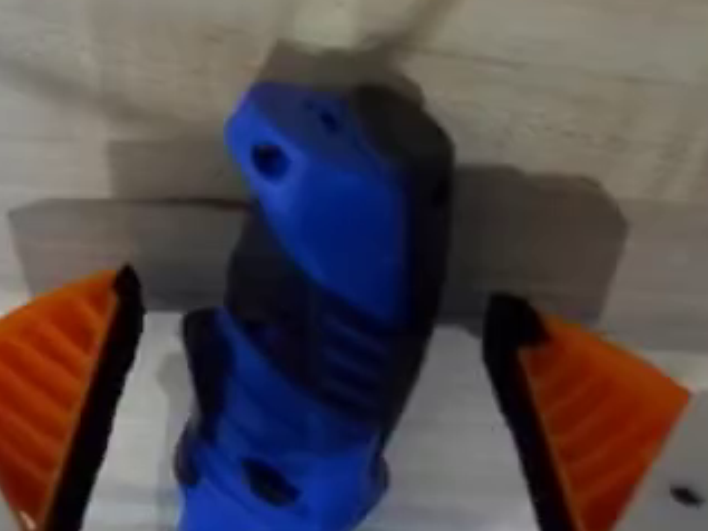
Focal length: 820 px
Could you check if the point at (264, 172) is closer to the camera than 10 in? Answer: yes
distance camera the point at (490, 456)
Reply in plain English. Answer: Somewhere near 9.8 in.
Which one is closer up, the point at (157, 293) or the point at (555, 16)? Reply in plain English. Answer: The point at (555, 16), I think.
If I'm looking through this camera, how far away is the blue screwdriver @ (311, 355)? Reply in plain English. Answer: Roughly 7.1 in from the viewpoint.
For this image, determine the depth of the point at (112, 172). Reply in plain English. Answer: Its depth is about 7.2 in.
